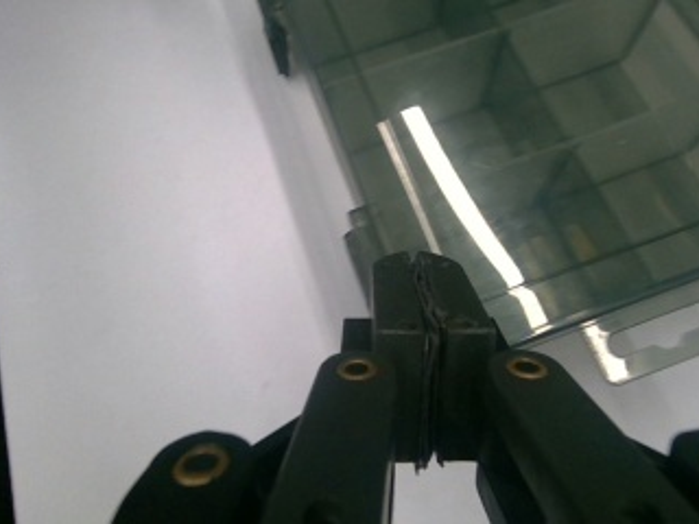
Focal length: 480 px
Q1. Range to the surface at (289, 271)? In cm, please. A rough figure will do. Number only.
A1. 18

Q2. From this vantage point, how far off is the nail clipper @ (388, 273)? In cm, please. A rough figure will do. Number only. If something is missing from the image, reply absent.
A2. absent

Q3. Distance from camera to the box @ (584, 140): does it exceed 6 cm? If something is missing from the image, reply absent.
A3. yes

